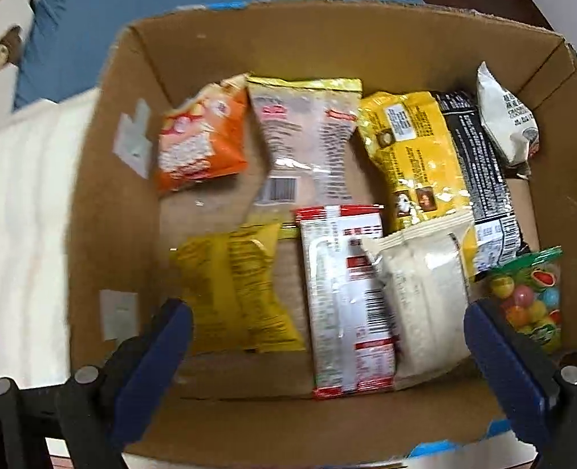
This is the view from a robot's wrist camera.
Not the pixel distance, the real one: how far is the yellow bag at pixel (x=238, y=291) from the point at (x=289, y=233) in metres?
roughly 0.056 m
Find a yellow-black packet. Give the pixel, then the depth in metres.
(x=414, y=156), 0.224 m
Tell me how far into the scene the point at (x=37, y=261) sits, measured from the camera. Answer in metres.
roughly 0.249 m
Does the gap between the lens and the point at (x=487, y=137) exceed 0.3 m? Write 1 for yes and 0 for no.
0
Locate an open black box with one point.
no open black box in this image
